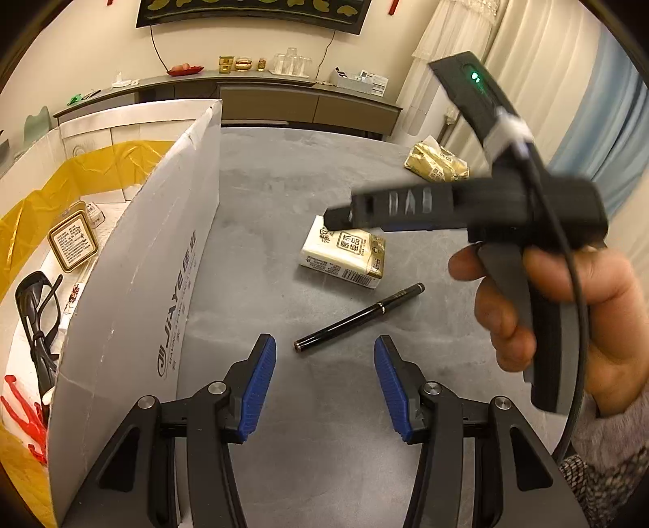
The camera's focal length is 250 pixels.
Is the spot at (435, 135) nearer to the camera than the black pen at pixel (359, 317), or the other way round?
black pen at pixel (359, 317)
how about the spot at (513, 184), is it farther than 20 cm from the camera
Nope
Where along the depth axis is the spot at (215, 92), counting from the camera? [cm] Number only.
120.0
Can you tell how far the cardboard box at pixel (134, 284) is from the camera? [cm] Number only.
8.0
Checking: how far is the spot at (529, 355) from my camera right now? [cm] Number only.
7.6
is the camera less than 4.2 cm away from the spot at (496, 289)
Nope
